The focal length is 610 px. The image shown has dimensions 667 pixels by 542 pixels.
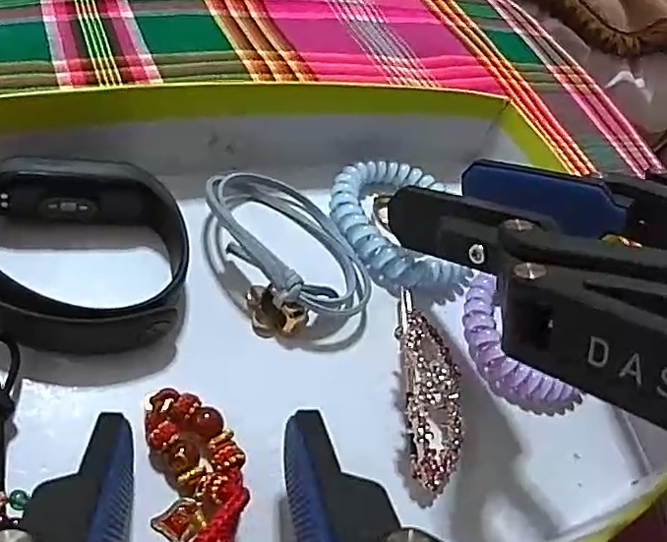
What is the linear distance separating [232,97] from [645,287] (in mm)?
126

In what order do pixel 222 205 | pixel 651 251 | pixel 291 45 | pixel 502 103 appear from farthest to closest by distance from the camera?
pixel 291 45, pixel 502 103, pixel 222 205, pixel 651 251

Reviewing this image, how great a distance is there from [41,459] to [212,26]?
0.661 ft

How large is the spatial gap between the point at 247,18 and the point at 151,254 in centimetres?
15.3

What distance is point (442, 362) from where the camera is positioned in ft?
0.556

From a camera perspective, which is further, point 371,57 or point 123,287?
point 371,57

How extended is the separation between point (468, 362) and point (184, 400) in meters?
0.089

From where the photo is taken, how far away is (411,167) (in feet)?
0.736

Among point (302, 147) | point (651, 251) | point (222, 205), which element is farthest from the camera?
point (302, 147)

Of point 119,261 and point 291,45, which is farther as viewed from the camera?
point 291,45

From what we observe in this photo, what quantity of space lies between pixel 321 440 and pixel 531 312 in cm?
4.6

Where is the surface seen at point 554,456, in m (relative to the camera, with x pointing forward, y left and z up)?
(0.172, -0.070, -0.056)

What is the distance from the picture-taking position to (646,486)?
0.163m

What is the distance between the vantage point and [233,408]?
0.143m

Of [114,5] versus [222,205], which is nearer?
[222,205]

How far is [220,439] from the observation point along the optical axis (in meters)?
0.131

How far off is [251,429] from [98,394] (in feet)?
0.123

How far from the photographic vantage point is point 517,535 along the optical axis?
5.95 inches

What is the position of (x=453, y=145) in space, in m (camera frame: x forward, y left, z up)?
(0.230, -0.048, 0.048)

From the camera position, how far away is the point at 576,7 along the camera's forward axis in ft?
1.980

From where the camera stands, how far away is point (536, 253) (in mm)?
127

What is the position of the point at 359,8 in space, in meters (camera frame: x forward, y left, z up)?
(0.307, -0.019, 0.141)

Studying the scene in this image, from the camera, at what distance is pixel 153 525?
4.66 inches
